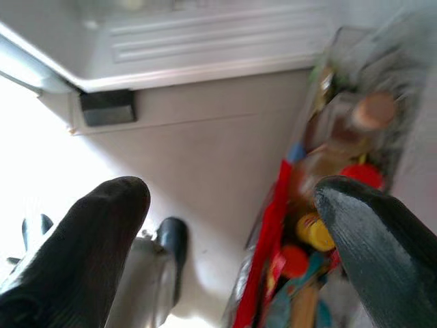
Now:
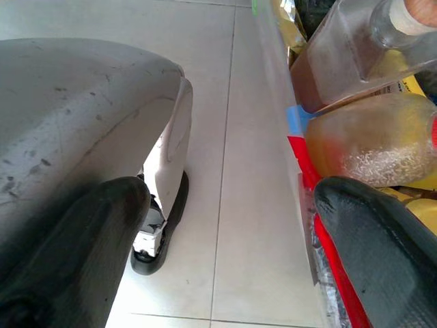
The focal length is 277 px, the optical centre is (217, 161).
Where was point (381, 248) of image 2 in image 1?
on the gripper
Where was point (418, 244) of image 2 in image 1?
on the gripper
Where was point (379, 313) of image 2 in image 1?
on the gripper
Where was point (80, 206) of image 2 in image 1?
on the gripper
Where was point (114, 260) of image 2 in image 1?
on the gripper
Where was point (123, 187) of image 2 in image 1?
on the gripper
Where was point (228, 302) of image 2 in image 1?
out of view
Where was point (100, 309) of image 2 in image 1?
on the gripper
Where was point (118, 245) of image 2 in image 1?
on the gripper
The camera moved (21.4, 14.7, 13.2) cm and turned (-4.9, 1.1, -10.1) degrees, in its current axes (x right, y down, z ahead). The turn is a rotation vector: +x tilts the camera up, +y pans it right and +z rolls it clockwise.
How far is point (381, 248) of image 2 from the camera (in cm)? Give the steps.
In image 1: it moves with the camera, so can't triangulate
Estimated depth ≈ 6.7 cm
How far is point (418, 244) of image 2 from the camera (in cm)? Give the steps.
In image 1: it moves with the camera, so can't triangulate
Estimated depth ≈ 6.0 cm
